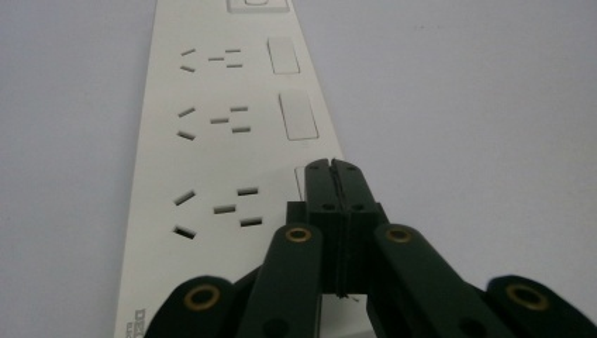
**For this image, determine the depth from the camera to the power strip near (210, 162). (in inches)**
Around 4.9 in.

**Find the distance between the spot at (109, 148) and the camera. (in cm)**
Close to 15.4 cm.

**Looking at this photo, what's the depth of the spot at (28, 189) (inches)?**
Around 5.4 in.

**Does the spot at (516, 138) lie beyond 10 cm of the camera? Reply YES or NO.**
YES

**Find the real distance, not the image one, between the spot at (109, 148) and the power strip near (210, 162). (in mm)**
Close to 67 mm.

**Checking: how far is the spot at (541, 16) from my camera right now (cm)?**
Roughly 27.1 cm.

